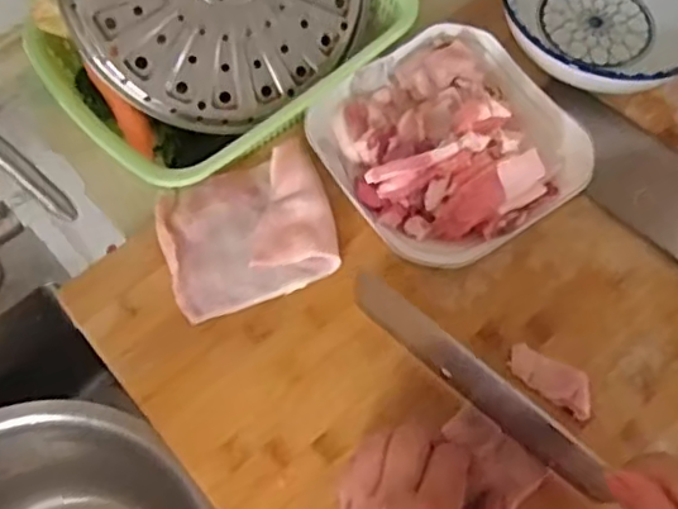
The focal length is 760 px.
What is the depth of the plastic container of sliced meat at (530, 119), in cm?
58.0
